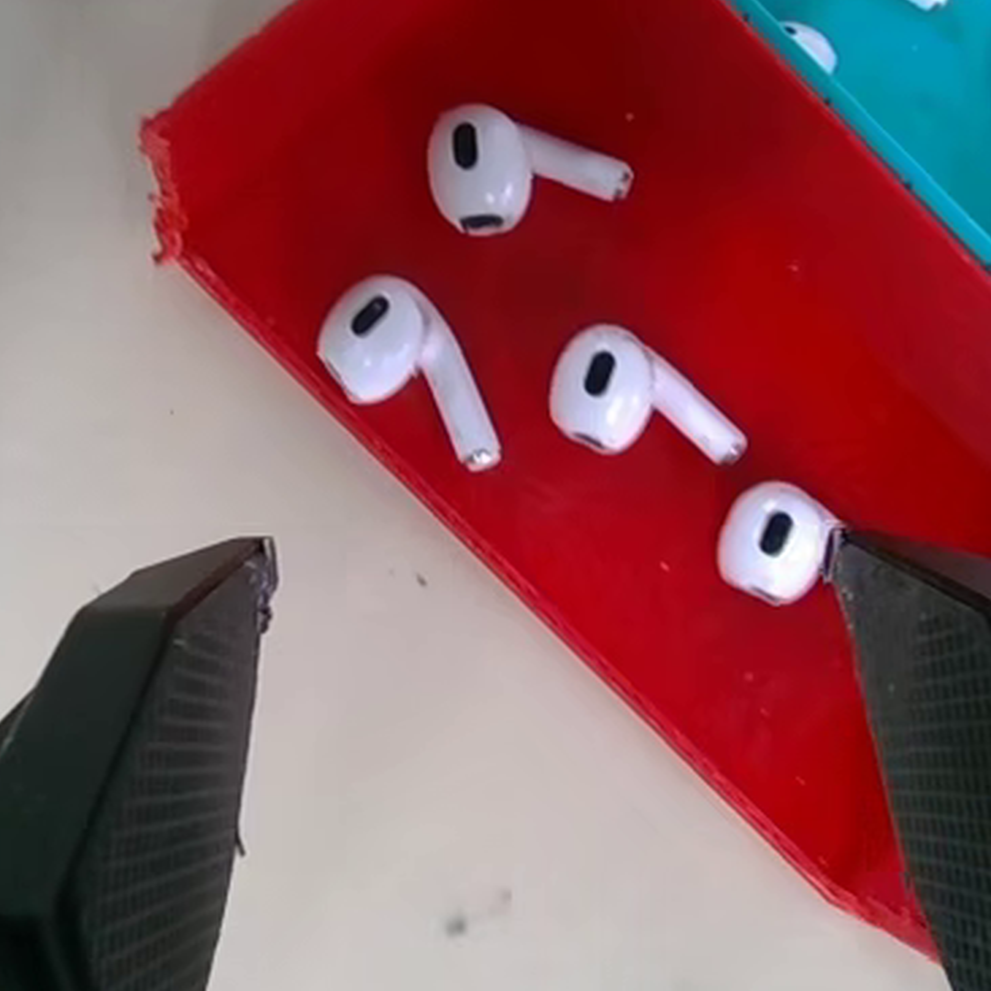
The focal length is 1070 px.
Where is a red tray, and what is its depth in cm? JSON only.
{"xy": [889, 385], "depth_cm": 20.6}
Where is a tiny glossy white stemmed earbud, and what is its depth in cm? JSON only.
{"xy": [486, 158], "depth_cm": 17.7}
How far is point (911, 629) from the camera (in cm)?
8.8
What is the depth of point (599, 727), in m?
0.19
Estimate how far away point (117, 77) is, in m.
0.19
